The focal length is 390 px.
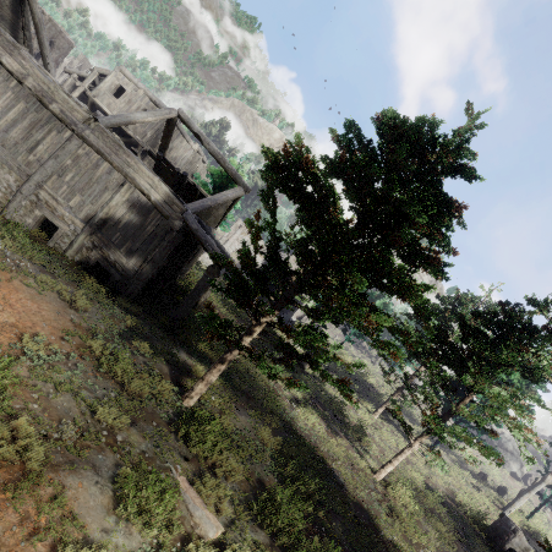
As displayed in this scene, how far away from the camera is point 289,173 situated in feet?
30.9

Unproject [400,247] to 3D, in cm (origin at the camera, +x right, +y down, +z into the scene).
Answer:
(354, -74, 1105)

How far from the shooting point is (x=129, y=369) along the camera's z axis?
1030 centimetres

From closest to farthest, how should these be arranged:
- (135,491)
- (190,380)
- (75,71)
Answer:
(135,491) → (190,380) → (75,71)

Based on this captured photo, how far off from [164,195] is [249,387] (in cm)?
805

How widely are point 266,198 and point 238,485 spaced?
8035mm

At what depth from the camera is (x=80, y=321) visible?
10824 millimetres

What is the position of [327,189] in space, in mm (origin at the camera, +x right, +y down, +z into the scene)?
(1227, -1985, 9430)

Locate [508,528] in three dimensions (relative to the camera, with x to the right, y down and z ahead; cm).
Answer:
(1180, 1279, 1804)

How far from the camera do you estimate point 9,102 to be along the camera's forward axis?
49.3 ft

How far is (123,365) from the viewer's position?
10.2 metres

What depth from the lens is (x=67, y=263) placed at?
14.2 metres

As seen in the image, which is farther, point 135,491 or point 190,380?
point 190,380

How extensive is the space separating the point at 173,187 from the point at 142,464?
60.9 feet

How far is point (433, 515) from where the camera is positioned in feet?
55.1

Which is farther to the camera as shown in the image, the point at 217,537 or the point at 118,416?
the point at 118,416

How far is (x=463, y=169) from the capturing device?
34.2ft

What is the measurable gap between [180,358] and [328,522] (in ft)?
23.0

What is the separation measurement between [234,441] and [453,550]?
11043 mm

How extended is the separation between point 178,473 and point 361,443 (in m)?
13.4

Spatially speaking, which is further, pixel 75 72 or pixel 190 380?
pixel 75 72

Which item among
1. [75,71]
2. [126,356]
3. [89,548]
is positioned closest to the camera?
[89,548]

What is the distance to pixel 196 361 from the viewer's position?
552 inches
